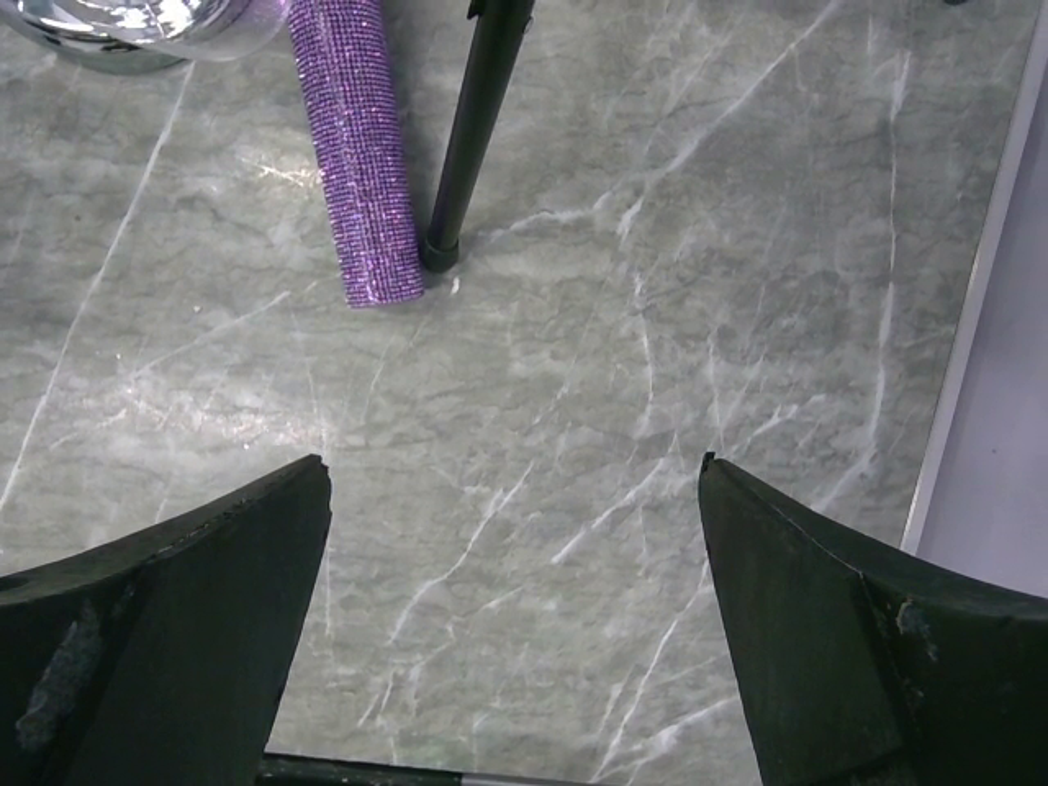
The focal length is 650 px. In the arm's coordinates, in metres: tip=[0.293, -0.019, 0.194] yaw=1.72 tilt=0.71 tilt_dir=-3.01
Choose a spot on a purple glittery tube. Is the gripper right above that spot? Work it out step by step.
Purple glittery tube: pixel (336, 33)
Going straight down, the gripper lands at: (523, 365)
Offset right in the image ≈ -0.076 m
Offset up in the image ≈ 0.145 m
Image right, in the arm's axes = (cos(yaw), sin(yaw)) = (cos(1.72), sin(1.72)) = (-0.149, 0.989)
Image up, in the arm's axes = (-sin(yaw), cos(yaw)) = (-0.989, -0.149)
Move = offset right × image right + offset up × image up = -0.076 × (-0.149, 0.989) + 0.145 × (-0.989, -0.149) = (-0.132, -0.097) m
Target = tip + move = (0.293, -0.019) + (-0.132, -0.097) = (0.161, -0.116) m
Length of the move = √((-0.132)² + (-0.097)²) = 0.164 m
Lined up (within 0.02 m)? 0.164 ≥ 0.02, so no
